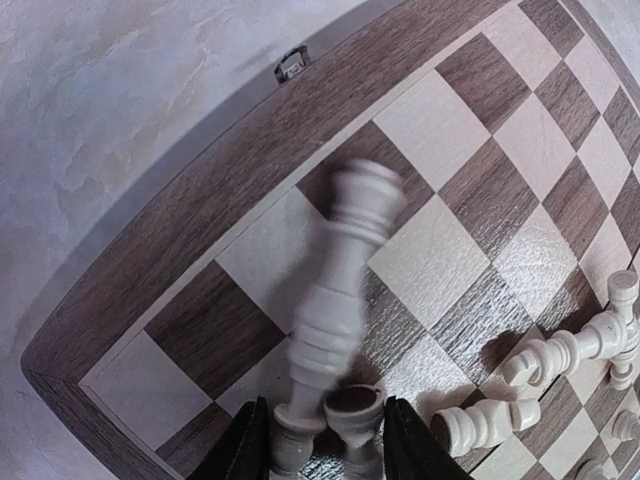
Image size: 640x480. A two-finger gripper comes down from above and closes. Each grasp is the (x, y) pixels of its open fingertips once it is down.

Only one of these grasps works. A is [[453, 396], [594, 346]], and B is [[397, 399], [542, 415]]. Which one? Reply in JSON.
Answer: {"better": "B", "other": "finger_hits_object"}

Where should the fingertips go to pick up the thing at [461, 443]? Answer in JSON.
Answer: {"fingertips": [[384, 434], [552, 394]]}

